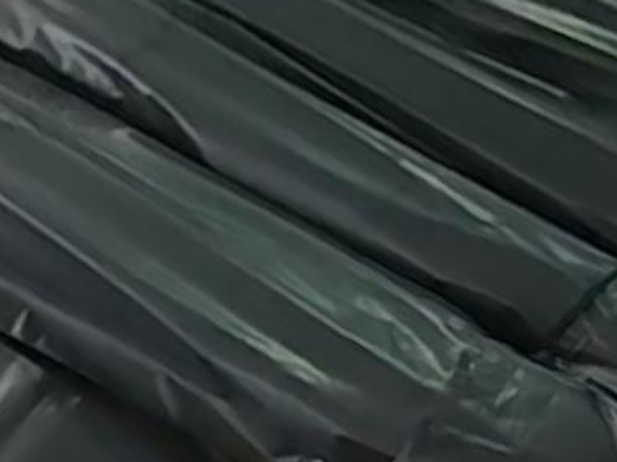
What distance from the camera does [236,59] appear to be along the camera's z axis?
0.779m

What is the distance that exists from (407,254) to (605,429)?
17.4 cm

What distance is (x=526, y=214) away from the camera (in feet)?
2.339

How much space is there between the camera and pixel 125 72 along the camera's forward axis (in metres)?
0.766

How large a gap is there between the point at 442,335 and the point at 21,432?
0.257 metres

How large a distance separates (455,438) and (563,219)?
222 mm

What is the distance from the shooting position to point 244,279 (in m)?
0.636

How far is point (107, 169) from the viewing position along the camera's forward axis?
2.278 ft

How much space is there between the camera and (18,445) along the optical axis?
643mm

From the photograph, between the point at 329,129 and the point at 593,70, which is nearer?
the point at 329,129

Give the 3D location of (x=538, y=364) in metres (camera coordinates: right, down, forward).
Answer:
(0.131, 0.076, 0.625)

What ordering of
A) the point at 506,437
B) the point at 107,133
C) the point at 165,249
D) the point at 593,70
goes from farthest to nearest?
the point at 593,70
the point at 107,133
the point at 165,249
the point at 506,437

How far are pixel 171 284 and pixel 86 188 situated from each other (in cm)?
9.4

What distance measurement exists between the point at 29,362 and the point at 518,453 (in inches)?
11.90

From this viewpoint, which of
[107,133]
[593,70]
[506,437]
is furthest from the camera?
[593,70]

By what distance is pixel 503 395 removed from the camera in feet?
1.924

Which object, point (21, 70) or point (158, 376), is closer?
point (158, 376)

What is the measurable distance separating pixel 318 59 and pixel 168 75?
4.45 inches

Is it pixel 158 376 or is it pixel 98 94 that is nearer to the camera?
pixel 158 376

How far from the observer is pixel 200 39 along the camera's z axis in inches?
31.05

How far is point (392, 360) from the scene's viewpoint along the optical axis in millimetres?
603

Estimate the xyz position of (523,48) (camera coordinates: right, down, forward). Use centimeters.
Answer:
(16.9, -14.3, 87.8)

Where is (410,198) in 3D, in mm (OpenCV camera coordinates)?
(65, -21, 709)
